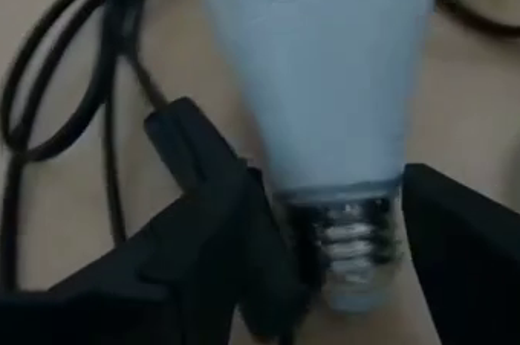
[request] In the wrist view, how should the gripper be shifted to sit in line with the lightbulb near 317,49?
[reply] left by 0.0 inches and up by 1.1 inches
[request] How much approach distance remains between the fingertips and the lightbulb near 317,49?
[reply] ~0.6 inches
